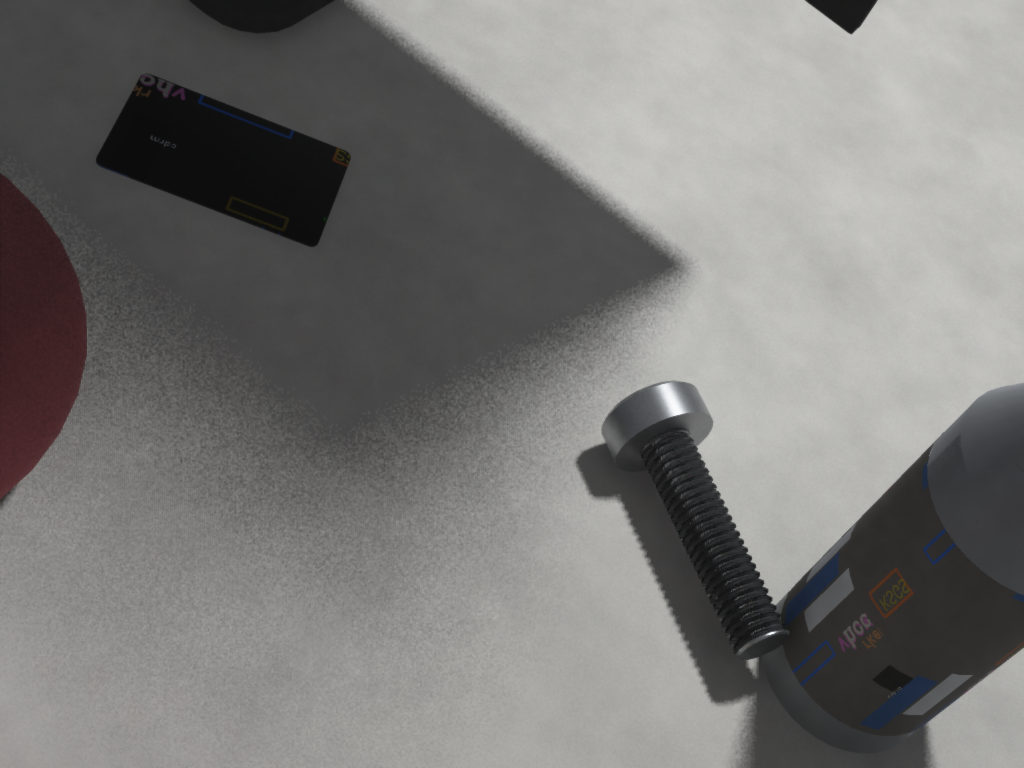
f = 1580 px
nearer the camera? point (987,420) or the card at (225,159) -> point (987,420)
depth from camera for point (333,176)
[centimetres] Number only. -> 60.9
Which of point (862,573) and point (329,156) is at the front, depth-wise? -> point (862,573)
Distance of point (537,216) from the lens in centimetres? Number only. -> 63.5
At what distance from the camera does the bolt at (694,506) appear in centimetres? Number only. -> 54.1
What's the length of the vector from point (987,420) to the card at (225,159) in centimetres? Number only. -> 30.0
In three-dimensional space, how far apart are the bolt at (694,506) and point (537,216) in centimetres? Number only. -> 15.4
